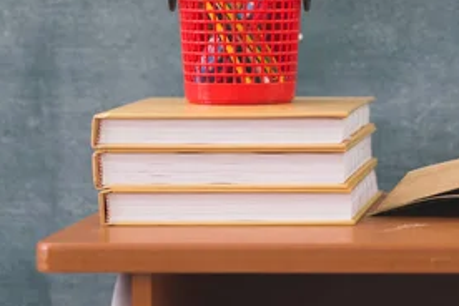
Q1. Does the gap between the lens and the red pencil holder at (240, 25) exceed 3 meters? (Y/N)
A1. N.

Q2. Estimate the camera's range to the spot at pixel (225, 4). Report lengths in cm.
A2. 138.0 centimeters.

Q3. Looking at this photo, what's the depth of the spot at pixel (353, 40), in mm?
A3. 1649 millimeters.

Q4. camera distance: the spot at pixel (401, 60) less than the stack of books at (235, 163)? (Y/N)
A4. N.

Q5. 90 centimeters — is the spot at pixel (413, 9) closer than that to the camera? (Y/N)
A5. N.

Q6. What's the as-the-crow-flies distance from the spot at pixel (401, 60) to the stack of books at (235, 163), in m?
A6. 0.356 meters.

